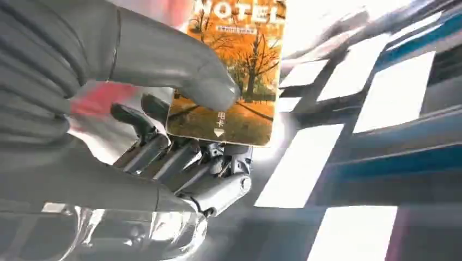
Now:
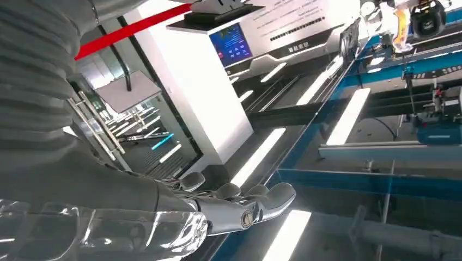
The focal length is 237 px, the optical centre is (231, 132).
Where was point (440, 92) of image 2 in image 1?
out of view
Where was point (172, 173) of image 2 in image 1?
hidden
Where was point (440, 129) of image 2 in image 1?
out of view
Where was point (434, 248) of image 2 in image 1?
out of view
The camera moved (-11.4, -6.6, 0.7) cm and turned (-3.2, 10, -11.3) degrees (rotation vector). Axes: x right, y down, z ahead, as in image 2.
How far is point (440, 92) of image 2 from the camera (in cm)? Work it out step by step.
Same point in image 1: out of view, so can't triangulate
Depth ≈ 189.3 cm
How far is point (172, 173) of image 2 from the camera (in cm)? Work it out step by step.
Same point in image 1: hidden, so can't triangulate
Depth ≈ 397.8 cm
